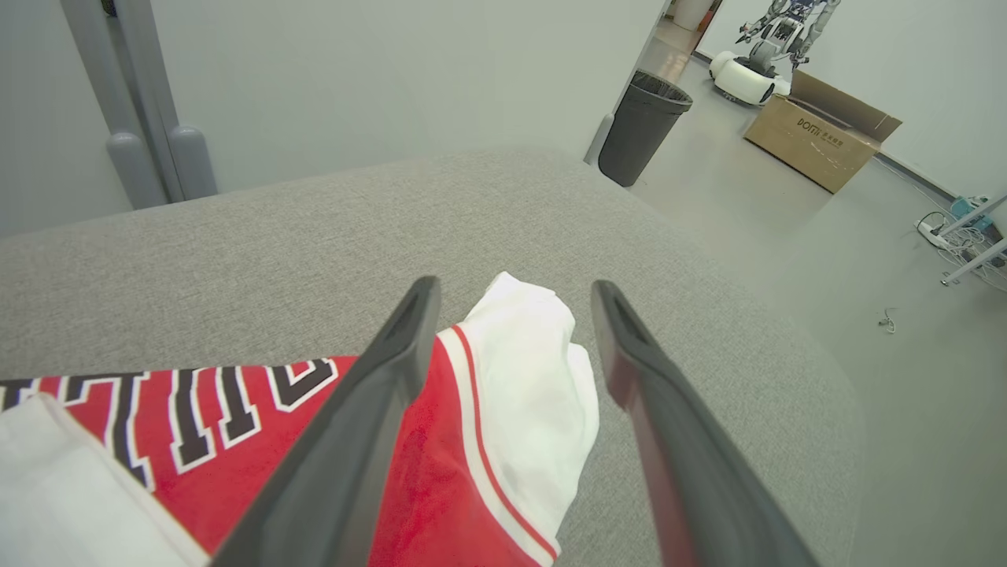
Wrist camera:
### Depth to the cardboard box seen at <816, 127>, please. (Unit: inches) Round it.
76

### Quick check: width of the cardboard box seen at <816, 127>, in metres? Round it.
0.57

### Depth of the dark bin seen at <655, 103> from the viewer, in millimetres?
1106

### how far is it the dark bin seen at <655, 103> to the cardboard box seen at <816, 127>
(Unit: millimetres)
1448

